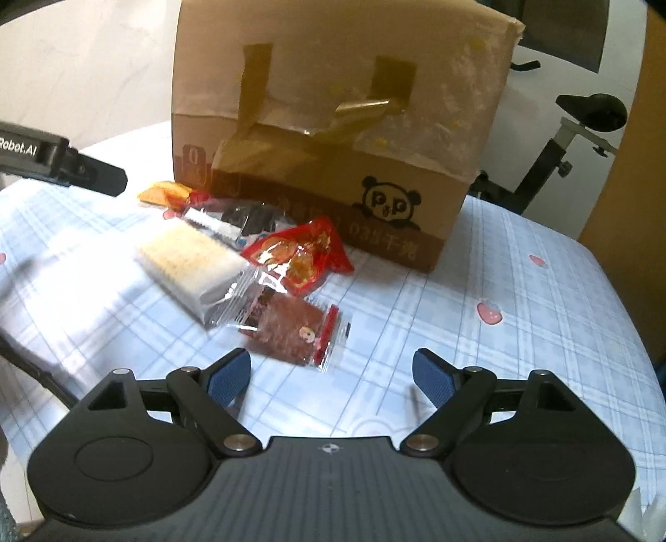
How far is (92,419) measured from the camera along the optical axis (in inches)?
2.01

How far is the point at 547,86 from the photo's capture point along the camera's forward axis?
76.0cm

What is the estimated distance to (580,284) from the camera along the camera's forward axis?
278 millimetres

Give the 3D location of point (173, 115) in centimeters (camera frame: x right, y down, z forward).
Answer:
(-15.0, -15.2, 23.9)

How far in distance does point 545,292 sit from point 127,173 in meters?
0.476

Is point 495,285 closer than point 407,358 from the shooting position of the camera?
No

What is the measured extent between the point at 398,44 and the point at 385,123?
55 millimetres

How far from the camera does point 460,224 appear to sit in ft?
1.062

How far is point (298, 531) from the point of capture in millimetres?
34

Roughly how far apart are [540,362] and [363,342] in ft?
0.427

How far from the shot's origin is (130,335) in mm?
144

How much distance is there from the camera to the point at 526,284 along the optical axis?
25.2 centimetres

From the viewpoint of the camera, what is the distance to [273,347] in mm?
157

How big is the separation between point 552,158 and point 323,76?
32.42 inches

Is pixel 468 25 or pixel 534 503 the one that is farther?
pixel 468 25

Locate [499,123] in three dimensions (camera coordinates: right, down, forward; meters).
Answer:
(0.655, -0.593, 0.976)

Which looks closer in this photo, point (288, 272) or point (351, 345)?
point (351, 345)

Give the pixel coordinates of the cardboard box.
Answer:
(333, 124)
